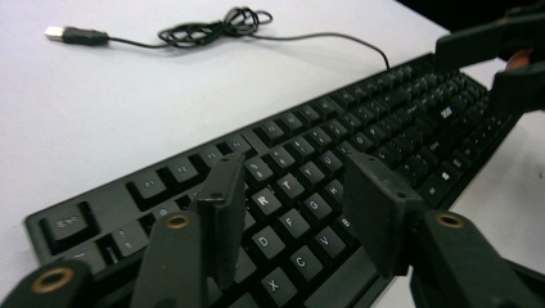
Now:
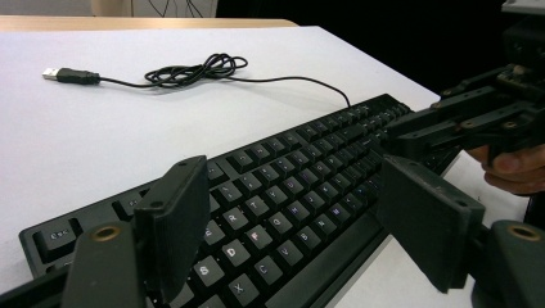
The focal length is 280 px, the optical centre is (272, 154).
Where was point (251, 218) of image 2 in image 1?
[284, 201]
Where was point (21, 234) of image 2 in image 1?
[26, 220]
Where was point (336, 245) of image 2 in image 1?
hidden
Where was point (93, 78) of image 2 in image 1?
[101, 39]
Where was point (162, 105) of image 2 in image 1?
[179, 69]
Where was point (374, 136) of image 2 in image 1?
[420, 102]
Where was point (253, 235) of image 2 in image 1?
[288, 221]
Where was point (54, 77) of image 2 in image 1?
[59, 38]
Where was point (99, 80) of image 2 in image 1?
[108, 40]
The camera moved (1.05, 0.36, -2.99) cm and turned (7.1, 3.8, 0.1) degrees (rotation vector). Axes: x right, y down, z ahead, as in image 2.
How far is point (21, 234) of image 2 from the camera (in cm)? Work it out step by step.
Match in image 1: (26, 220)
Lens distortion: small
Corrected for the turn = (26, 220) rotated by (-7.1, -3.8, -0.1) degrees = (-20, 264)
Parallax in x = -20 - 21 = -41 px
Pixels from centre = -20 - 272 = -292 px
Depth = (focal length × move right - pixels from centre × move ahead) / parallax = (280 × 1.05 - (-292) × (-2.99)) / (-41) = (294 - 873.08) / (-41) = -579.08 / (-41) = 14.1 cm
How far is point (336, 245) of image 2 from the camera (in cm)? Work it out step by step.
Match in image 1: hidden, so can't triangulate
Estimated depth ≈ 18.9 cm
